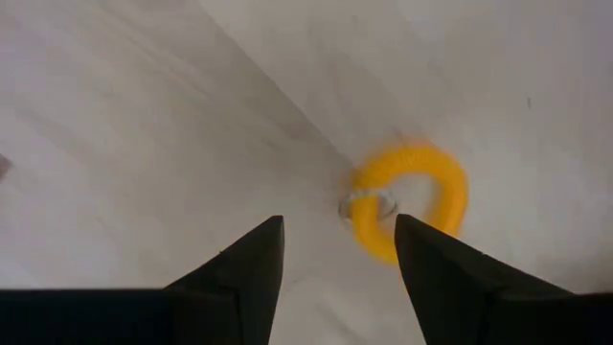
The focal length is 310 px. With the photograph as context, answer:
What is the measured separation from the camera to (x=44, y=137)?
11.1 cm

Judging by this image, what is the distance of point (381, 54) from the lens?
0.110 meters

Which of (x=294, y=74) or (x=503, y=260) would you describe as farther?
(x=503, y=260)

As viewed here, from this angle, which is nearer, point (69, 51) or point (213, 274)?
point (213, 274)

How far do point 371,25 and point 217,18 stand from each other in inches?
2.03

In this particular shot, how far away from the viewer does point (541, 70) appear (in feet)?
0.388

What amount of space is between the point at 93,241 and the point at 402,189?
0.137 m

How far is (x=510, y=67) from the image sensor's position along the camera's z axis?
0.383ft

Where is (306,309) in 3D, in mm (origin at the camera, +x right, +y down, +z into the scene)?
(-1, 72, 162)

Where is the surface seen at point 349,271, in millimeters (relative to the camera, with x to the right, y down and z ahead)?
(21, 49, 153)

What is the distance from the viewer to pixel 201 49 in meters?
0.104

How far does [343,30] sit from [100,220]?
0.404ft

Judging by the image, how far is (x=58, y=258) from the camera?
0.134m

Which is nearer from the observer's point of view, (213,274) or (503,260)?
(213,274)

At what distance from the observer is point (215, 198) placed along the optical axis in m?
0.129

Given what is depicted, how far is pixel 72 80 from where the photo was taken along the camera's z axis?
0.104 m

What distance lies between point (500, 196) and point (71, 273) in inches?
7.89

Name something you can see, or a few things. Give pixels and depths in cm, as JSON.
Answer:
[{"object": "table", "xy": [144, 114], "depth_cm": 11.1}]
